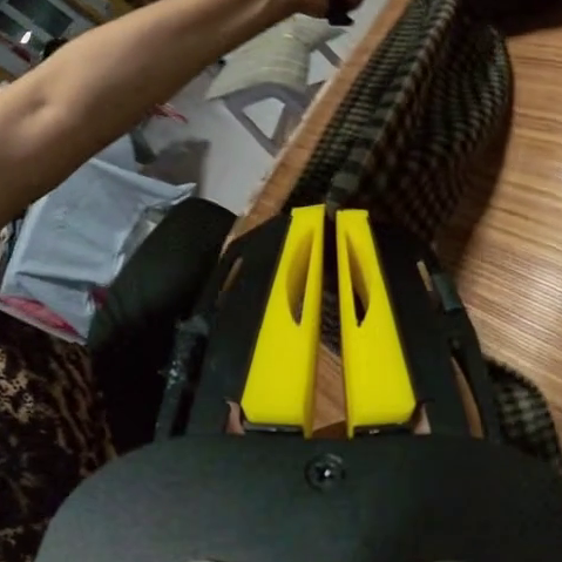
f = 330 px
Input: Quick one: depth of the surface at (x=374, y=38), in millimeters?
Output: about 519 millimeters
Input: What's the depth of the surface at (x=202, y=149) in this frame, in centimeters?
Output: about 238.9 centimeters
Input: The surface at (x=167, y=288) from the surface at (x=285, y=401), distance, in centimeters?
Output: about 59.5 centimeters
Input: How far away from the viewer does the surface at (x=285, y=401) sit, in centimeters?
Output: about 6.7 centimeters
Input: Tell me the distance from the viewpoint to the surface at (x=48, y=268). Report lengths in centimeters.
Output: about 119.0 centimeters
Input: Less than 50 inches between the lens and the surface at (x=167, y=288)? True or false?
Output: true
